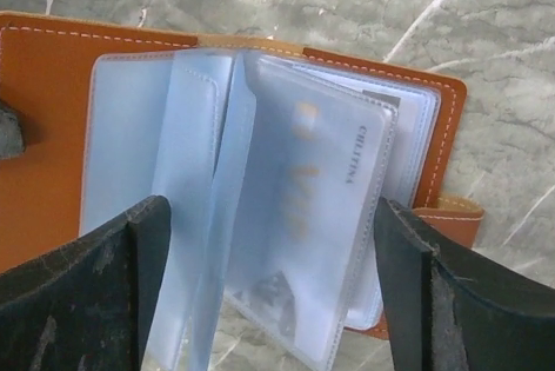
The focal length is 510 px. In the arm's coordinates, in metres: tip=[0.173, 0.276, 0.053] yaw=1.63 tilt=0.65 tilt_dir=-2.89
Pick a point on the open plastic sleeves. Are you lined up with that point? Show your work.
Open plastic sleeves: pixel (135, 127)
Where the gripper would land if it went straight down: (275, 204)
Offset right in the picture ≈ -0.039 m
Offset up in the picture ≈ 0.024 m
Picture right, in the arm's axes = (cos(yaw), sin(yaw)) = (cos(1.63), sin(1.63)) = (-0.059, 0.998)
Picture up, in the arm's axes = (-sin(yaw), cos(yaw)) = (-0.998, -0.059)
Move = offset right × picture right + offset up × picture up = -0.039 × (-0.059, 0.998) + 0.024 × (-0.998, -0.059) = (-0.022, -0.040) m
New position = tip + move = (0.173, 0.276) + (-0.022, -0.040) = (0.151, 0.236) m
Distance to move = √((-0.022)² + (-0.040)²) = 0.046 m
Lined up (within 0.02 m)? 0.046 ≥ 0.02, so no
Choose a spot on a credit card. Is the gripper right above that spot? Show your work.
Credit card: pixel (312, 186)
Where the gripper would land if it went straight down: (275, 204)
Offset right in the picture ≈ 0.011 m
Offset up in the picture ≈ 0.007 m
Picture right, in the arm's axes = (cos(yaw), sin(yaw)) = (cos(1.63), sin(1.63)) = (-0.059, 0.998)
Picture up, in the arm's axes = (-sin(yaw), cos(yaw)) = (-0.998, -0.059)
Move = offset right × picture right + offset up × picture up = 0.011 × (-0.059, 0.998) + 0.007 × (-0.998, -0.059) = (-0.008, 0.011) m
New position = tip + move = (0.173, 0.276) + (-0.008, 0.011) = (0.165, 0.287) m
Distance to move = √((-0.008)² + 0.011²) = 0.014 m
Lined up (within 0.02 m)? 0.014 < 0.02, so yes
